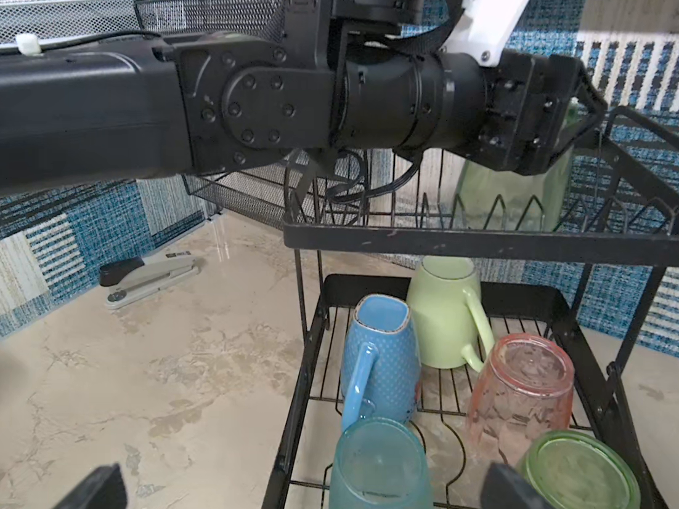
Splitting the image with a vertical line between the faceted pink tumbler and the dotted blue mug at pixel (382, 359), is the faceted pink tumbler in the left or right part?
right

Suppose the image is rotated so its right edge becomes the top edge. Would the faceted pink tumbler be above or below the dotted blue mug at pixel (382, 359)?
above

If I draw an arrow from the gripper to the smooth pale green mug at pixel (442, 309), does it point right or left?
right

If the camera were rotated 180 degrees about its viewing axis, would the smooth pale green mug at pixel (442, 309) appear to the left of the gripper?
yes

